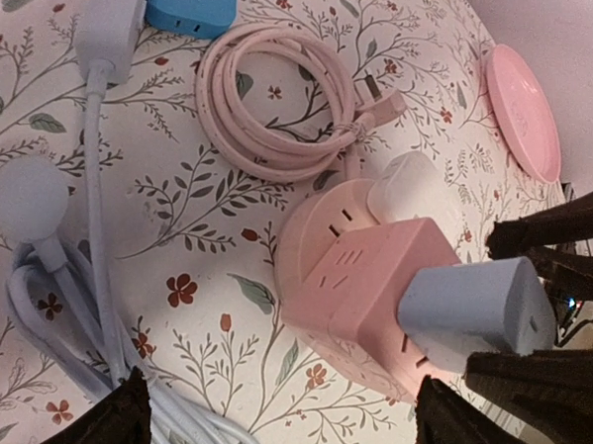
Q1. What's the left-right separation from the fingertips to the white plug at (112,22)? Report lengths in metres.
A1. Left by 0.079 m

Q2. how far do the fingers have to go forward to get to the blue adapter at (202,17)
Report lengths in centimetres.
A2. 14.3 cm

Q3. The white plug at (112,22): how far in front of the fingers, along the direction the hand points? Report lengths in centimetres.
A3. 8.7 cm

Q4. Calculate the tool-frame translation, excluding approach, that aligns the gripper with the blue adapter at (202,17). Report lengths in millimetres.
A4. Left by 48 mm and up by 128 mm

